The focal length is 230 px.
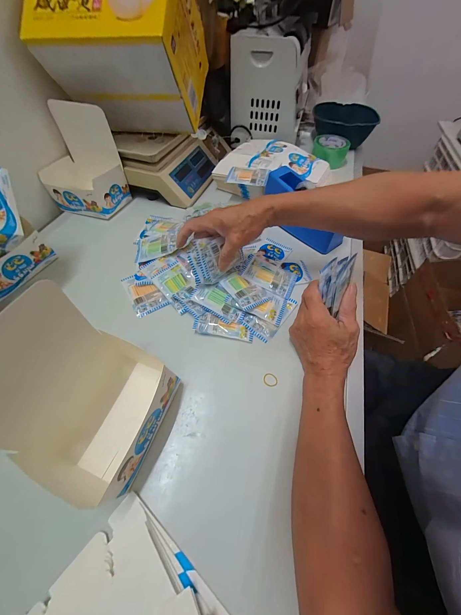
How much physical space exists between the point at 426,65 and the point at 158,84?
1.227 meters

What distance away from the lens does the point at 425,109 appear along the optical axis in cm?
114.7

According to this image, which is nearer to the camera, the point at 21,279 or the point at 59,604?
the point at 59,604

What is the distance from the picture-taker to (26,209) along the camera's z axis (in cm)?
58.1

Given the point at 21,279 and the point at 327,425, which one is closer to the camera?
the point at 327,425

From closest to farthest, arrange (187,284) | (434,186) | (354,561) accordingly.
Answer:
(354,561) < (434,186) < (187,284)

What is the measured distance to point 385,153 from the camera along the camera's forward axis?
134.5 cm

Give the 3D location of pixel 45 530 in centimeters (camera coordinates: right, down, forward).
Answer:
(-24.2, 29.1, 29.9)

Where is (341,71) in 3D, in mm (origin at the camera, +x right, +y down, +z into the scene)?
(563, -1192, 1160)

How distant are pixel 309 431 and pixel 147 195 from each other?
637mm

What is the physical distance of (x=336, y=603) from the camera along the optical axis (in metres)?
0.174

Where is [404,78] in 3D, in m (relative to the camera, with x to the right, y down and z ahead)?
(0.771, -1.015, 1.017)

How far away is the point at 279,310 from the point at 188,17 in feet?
1.933

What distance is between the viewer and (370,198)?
0.999 ft

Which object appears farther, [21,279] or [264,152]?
[264,152]

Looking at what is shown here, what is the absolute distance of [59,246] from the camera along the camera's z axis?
502 mm

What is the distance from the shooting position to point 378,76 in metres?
1.037

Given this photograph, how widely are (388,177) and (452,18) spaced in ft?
3.867

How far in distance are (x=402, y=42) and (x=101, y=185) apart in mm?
1308

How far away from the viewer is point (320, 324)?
11.68 inches

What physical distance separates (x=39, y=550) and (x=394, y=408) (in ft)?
1.798

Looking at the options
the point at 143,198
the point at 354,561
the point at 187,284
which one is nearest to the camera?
the point at 354,561

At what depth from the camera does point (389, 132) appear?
1.246 meters
